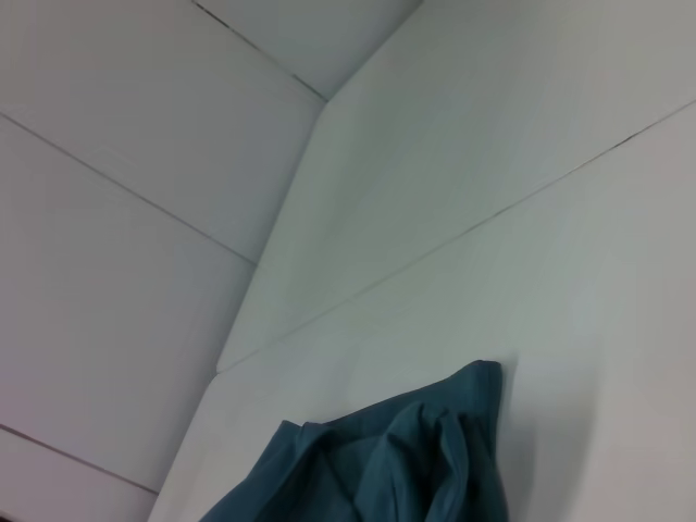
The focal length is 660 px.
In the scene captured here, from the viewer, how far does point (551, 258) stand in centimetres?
42.1

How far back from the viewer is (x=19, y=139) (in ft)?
3.060

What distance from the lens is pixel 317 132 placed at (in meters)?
1.202

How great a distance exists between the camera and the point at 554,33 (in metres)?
0.591

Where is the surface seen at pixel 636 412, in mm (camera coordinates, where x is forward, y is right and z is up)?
(306, 130, -69)

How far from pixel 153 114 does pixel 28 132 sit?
0.185 meters

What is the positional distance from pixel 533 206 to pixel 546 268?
0.066 m

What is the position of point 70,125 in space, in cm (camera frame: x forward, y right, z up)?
(97.6, -41.7, 20.3)

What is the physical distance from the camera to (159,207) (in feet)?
3.366

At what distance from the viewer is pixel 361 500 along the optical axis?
0.405 m

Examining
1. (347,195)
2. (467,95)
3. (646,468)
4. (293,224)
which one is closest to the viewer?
(646,468)

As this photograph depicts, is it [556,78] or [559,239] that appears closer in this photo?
[559,239]

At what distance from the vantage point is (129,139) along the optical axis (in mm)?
1022

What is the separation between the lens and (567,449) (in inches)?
12.96

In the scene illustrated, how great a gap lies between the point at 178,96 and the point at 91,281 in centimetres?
33.9

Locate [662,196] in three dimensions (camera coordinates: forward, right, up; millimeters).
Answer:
(365, 169, 37)

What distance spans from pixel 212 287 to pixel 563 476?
78.6 centimetres

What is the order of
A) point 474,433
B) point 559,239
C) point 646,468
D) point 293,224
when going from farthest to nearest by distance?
point 293,224
point 559,239
point 474,433
point 646,468

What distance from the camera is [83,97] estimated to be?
3.255 feet

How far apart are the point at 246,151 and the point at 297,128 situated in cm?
11.6

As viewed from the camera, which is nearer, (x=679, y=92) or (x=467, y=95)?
(x=679, y=92)

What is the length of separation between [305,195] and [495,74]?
456 mm

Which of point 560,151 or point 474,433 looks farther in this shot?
point 560,151
